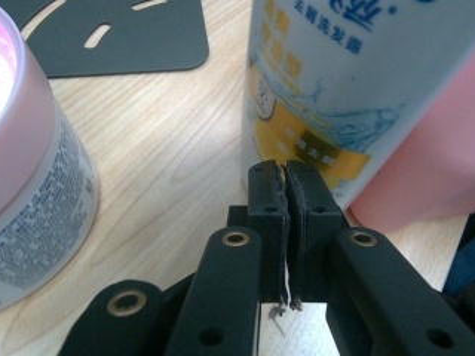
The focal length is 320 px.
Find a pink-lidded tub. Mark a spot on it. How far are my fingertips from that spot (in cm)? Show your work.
Where the fingertips would meet: pixel (280, 196), depth ~ 11.2 cm
Pink-lidded tub: pixel (18, 180), depth ~ 8.9 cm
Forward = object depth - fingertip depth = 8.9 - 11.2 = -2.3 cm
Right of the fingertips ~ -7.5 cm
Down from the fingertips ~ -0.6 cm
Straight-line distance = sqrt(forward**2 + right**2 + down**2) = sqrt((-2.3)**2 + (-7.5)**2 + (-0.6)**2) = 7.9 cm
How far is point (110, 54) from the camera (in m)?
0.19
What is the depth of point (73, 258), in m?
0.13
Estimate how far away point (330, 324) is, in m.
0.08
